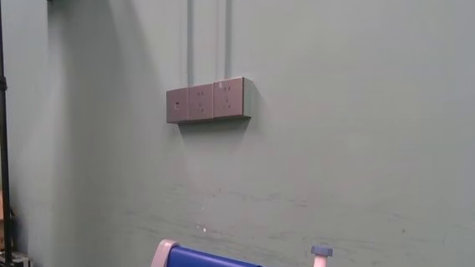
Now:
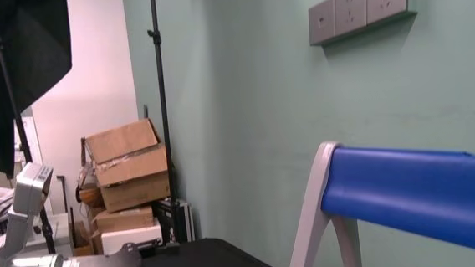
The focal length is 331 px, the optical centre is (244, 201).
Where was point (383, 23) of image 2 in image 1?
[226, 119]
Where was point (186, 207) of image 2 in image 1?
[25, 262]
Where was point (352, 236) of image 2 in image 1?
out of view
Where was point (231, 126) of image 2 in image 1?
[86, 181]
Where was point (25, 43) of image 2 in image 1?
out of view
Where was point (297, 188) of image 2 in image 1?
[152, 250]
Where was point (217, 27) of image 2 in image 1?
[76, 80]
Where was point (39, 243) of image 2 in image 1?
out of view
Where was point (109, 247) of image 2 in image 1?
out of view
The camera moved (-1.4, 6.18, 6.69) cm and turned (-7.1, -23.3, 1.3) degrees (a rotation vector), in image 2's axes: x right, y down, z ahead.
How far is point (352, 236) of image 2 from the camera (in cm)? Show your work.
In image 1: out of view, so can't triangulate
Estimated depth ~ 38.6 cm
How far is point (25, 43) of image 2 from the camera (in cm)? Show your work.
In image 1: out of view, so can't triangulate
Estimated depth ~ 107.9 cm
